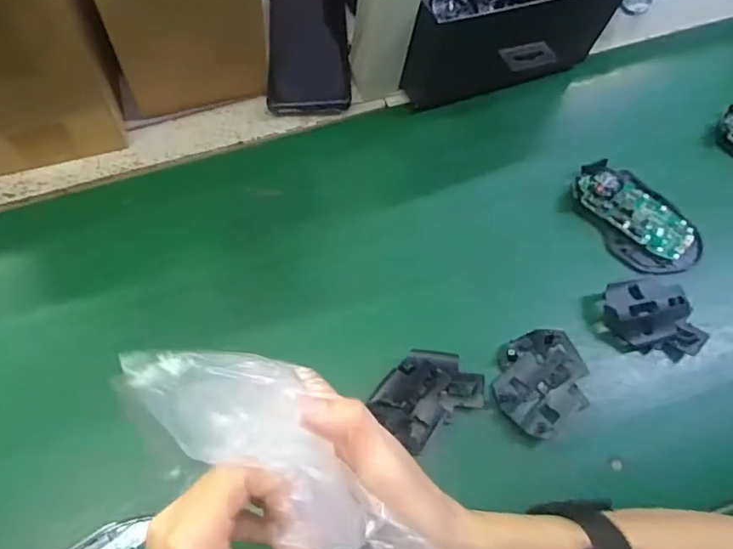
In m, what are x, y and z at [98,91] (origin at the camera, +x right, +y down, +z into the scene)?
(-0.221, -0.150, 0.418)

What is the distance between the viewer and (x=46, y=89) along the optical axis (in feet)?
1.309

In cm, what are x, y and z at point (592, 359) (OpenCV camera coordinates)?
(17.6, 6.9, 46.4)

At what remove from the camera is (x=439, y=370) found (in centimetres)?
41.0

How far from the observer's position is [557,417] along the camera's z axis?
42.4 centimetres

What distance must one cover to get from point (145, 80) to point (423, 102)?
25.4cm

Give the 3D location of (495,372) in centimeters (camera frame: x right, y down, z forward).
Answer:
(9.7, 7.8, 44.2)

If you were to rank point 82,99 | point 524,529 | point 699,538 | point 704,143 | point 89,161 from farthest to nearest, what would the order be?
point 704,143 > point 89,161 > point 82,99 > point 699,538 > point 524,529

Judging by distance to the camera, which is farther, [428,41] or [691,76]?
[691,76]

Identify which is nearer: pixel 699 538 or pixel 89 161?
pixel 699 538

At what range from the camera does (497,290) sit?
48.3 centimetres

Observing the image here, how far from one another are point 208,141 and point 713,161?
480 millimetres

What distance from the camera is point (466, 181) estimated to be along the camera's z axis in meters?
0.532

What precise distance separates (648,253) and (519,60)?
20.1 centimetres

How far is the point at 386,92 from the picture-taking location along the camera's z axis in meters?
0.536

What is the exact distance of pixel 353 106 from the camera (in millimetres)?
529

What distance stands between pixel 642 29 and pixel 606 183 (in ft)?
0.803

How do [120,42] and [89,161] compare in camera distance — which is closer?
[120,42]

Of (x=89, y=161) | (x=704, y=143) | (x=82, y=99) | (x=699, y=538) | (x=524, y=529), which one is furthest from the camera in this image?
(x=704, y=143)

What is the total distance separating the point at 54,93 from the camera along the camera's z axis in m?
0.405

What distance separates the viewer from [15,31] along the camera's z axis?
1.130 ft

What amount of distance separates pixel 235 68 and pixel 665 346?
43.7 centimetres

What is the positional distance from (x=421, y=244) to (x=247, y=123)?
0.199 m
